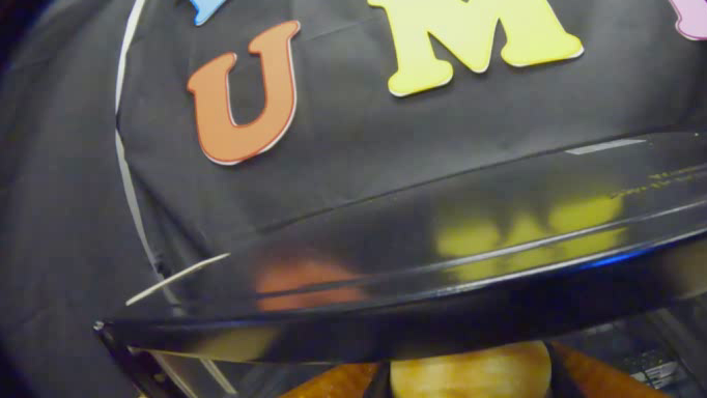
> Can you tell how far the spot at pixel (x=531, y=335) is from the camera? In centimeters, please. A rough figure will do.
7 cm.
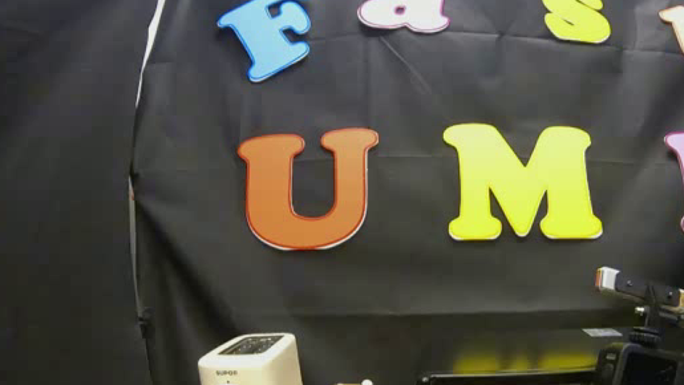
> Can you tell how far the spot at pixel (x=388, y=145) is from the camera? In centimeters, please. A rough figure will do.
91 cm.
